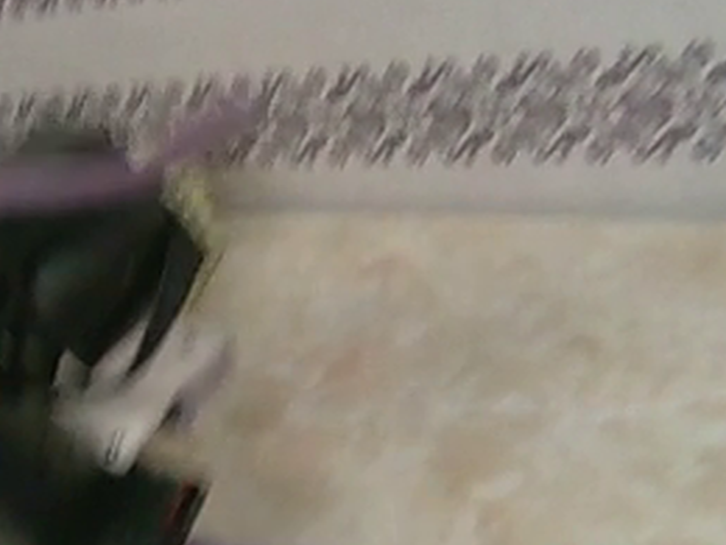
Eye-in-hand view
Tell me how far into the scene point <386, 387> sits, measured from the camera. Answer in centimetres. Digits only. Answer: 60.1
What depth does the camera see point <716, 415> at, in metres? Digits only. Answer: 0.522
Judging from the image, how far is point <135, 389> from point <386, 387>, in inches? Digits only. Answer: 8.8
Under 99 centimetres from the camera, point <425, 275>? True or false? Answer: True
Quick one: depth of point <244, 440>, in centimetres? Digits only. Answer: 59.5
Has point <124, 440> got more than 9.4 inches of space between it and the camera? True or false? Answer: True
